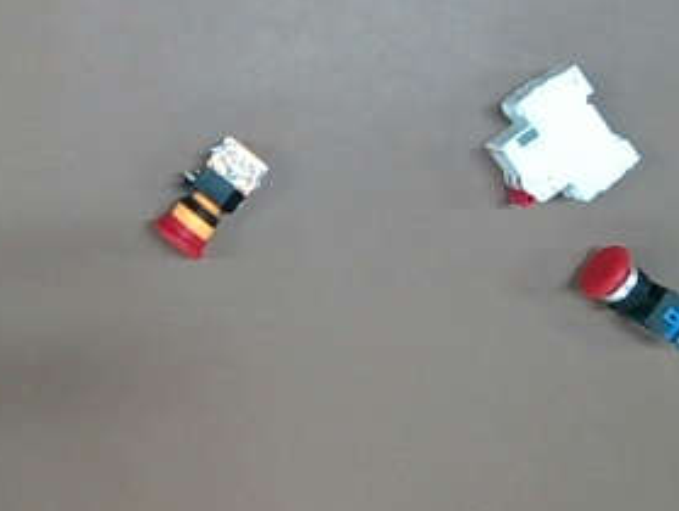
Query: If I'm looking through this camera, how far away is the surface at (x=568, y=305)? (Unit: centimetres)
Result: The camera is 66.3cm from the surface at (x=568, y=305).
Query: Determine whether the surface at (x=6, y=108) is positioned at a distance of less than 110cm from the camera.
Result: Yep.
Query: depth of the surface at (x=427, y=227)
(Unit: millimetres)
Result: I'd say 639mm.
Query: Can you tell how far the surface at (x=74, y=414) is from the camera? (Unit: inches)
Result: 24.5in.
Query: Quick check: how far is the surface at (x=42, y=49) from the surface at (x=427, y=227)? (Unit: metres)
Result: It's about 0.277m.
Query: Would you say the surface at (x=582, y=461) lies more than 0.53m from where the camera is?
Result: Yep.
